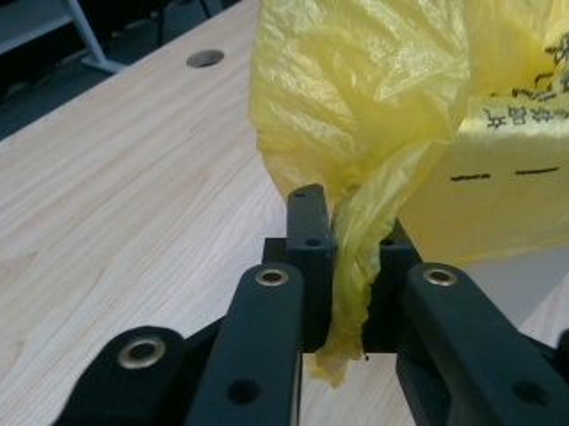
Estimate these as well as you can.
Please report the distance between the lens and the bag at pixel (388, 98). Report lengths in inches. Number only.
4
distance camera the surface at (393, 265)
Report lengths in inches. Number only.
3
How far is the surface at (233, 281) from where the picture was taken, in inches? Number only.
10
How far from the camera would you say the surface at (192, 55) is, in inches? Number only.
20
Give me the depth of the surface at (192, 155). Report lengths in inches. Number only.
14
